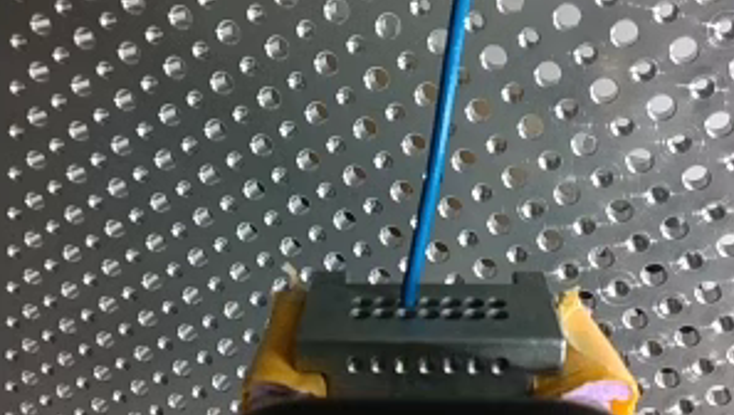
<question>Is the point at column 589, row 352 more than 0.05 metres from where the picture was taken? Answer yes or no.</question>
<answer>yes</answer>
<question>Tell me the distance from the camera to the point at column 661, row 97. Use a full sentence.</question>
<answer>The camera is separated from the point at column 661, row 97 by 0.250 metres.</answer>
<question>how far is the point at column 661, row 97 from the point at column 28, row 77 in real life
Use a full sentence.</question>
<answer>From the point at column 28, row 77 to the point at column 661, row 97 it is 0.253 metres.</answer>
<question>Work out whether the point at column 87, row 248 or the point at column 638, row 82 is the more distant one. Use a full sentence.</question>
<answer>In this photo, of the point at column 87, row 248 and the point at column 638, row 82, the more distant one is the point at column 87, row 248.</answer>
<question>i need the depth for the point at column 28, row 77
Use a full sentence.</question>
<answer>The distance from the camera to the point at column 28, row 77 is 0.323 metres.</answer>
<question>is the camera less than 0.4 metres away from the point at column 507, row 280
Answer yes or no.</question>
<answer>yes</answer>
